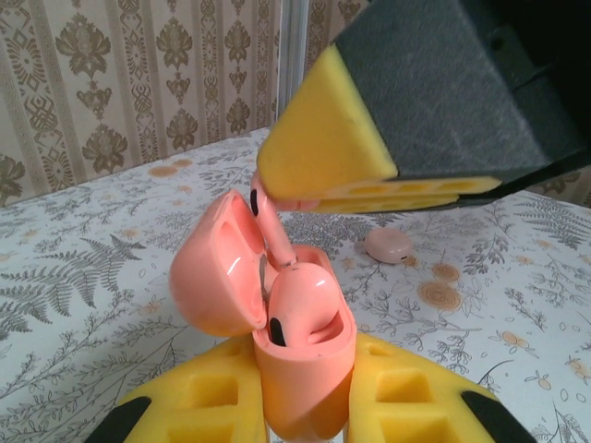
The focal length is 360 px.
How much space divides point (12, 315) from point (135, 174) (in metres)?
0.273

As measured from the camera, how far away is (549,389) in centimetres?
25.6

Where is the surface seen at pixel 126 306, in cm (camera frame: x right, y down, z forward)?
(-14.1, 6.9, 29.3)

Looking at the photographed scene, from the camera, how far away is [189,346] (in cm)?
26.4

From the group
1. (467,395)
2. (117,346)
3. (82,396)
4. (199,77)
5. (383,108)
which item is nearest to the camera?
(467,395)

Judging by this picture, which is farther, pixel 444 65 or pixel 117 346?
pixel 117 346

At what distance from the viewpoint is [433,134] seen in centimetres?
7.9

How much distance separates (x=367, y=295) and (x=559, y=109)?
0.860ft

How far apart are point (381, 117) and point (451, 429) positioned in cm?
6.1

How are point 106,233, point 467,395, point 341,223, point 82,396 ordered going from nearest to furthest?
point 467,395 → point 82,396 → point 106,233 → point 341,223

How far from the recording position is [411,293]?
33.5 cm

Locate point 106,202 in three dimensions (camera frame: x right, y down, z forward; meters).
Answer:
(-0.234, -0.024, 0.437)

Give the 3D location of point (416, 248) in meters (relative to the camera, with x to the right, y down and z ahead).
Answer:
(0.131, 0.030, 0.402)

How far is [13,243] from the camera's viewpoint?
0.354 m

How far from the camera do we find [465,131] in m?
0.079

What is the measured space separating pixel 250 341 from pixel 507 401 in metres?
0.246

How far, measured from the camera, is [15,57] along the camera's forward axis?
1.322ft

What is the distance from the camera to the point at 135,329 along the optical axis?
0.275 metres

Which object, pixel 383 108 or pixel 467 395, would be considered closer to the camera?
pixel 467 395

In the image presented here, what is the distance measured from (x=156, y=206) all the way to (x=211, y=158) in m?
0.173

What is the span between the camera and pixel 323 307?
72 millimetres

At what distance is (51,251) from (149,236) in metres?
0.090

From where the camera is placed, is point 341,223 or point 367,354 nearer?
point 367,354
